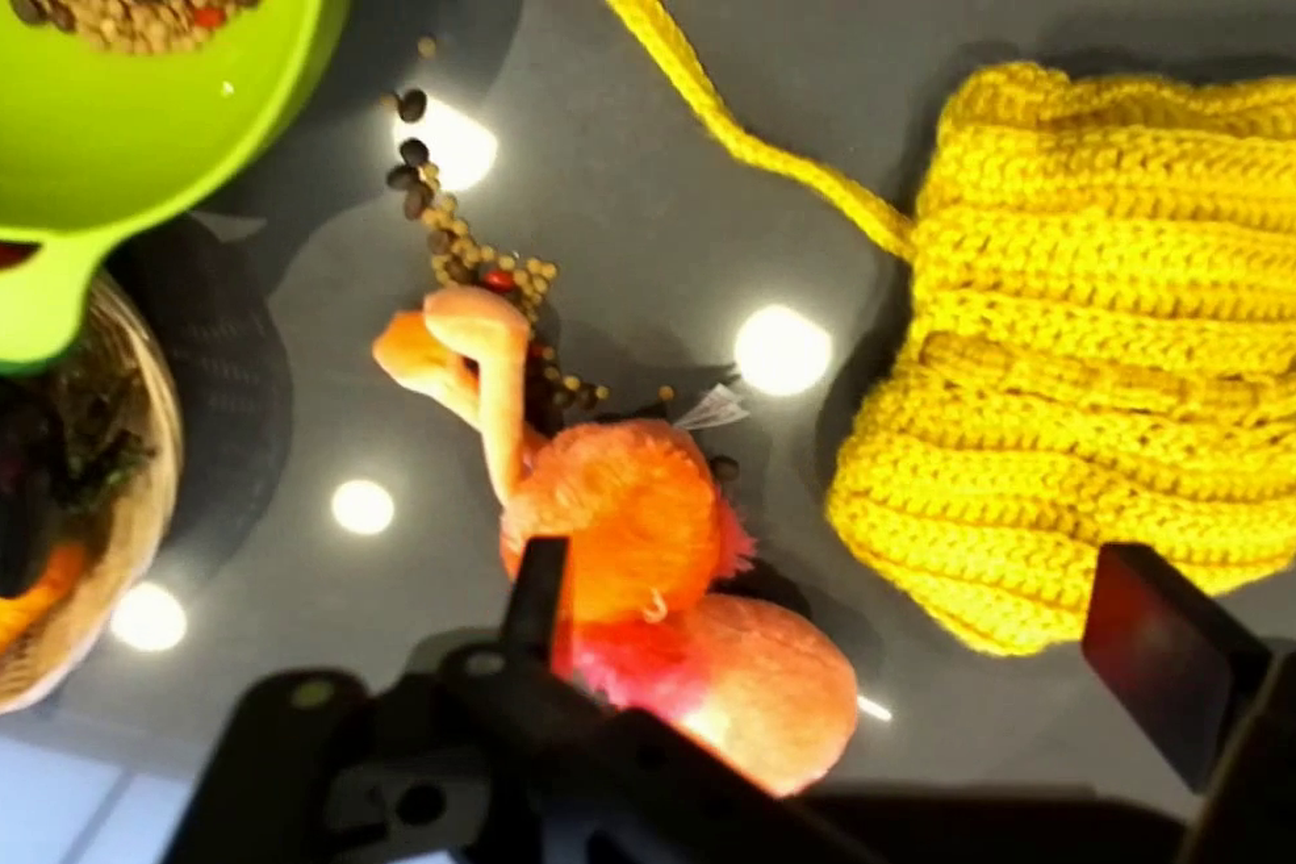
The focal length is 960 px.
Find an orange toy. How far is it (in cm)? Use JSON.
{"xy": [713, 659], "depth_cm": 34.2}
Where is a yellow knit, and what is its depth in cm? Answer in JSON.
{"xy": [1127, 234], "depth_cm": 29.2}
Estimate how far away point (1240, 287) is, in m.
0.301
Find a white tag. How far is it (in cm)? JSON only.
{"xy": [718, 409], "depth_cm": 36.3}
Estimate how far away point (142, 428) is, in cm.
34.3
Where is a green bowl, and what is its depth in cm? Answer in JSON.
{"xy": [29, 140], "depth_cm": 29.2}
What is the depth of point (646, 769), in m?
0.090
